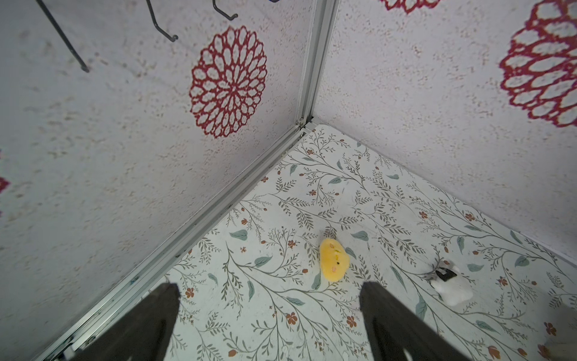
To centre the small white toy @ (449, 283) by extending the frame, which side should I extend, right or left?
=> right
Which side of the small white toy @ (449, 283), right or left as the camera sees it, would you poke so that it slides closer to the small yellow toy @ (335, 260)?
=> right
